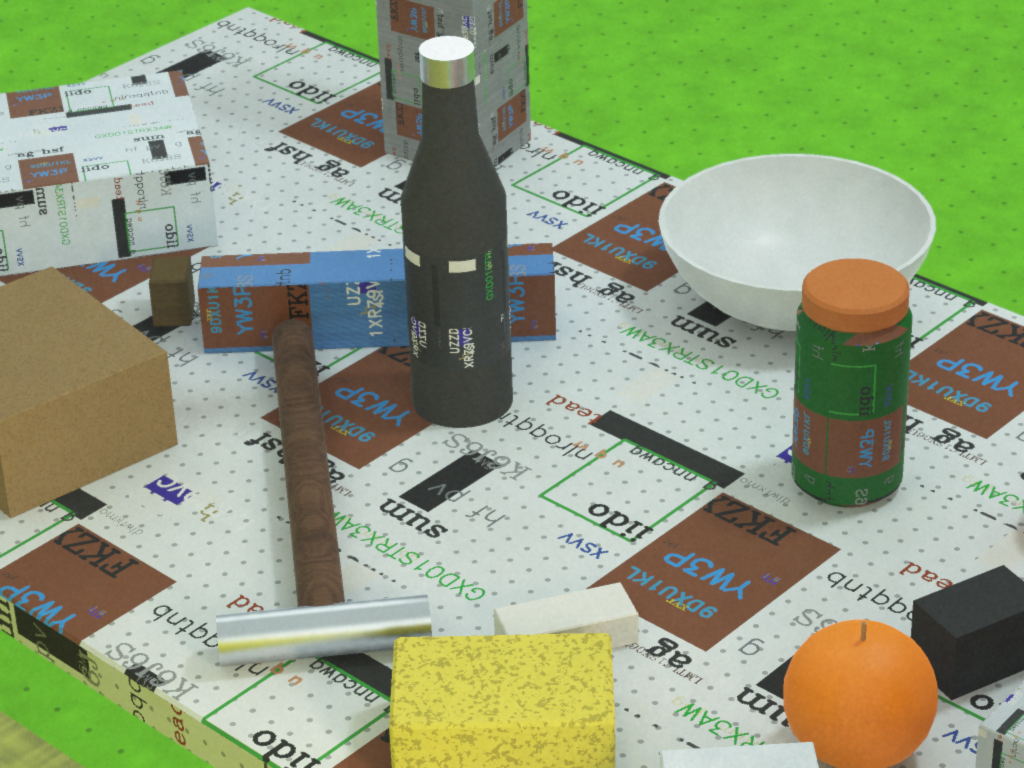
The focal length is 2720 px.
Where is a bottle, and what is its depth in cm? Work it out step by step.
Location: (455, 252)
Edge pixels: (402, 234), (506, 229)
Apparent size = √((506 − 402)² + (234 − 229)²) = 104 px
Real size ≈ 5.9 cm
Distance from the camera = focal length × real size / apparent size = 2720 × 5.9 / 104 = 154.3 cm
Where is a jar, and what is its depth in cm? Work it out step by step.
Location: (851, 382)
Edge pixels: (848, 506), (856, 258)
Apparent size = √((856 − 848)² + (506 − 258)²) = 248 px
Real size ≈ 13.9 cm
Distance from the camera = focal length × real size / apparent size = 2720 × 13.9 / 248 = 152.5 cm
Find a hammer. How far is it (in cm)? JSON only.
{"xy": [313, 542], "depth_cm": 145.7}
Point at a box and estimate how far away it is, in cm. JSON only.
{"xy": [574, 615], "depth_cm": 140.6}
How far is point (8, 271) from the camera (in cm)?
174.9
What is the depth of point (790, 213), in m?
1.744
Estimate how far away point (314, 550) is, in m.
1.451
